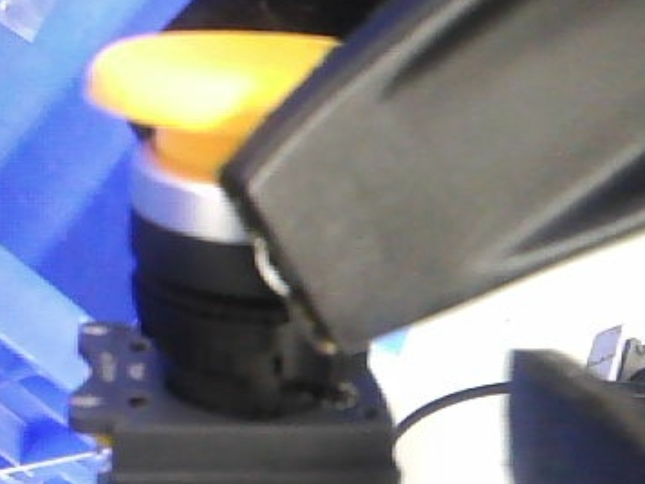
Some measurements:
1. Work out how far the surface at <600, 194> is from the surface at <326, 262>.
27 millimeters
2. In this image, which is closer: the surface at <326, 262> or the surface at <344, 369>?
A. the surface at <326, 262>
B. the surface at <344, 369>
A
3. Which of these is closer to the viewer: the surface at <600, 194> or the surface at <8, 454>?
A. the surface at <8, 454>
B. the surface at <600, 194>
B
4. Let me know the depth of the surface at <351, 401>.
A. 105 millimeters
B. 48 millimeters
A
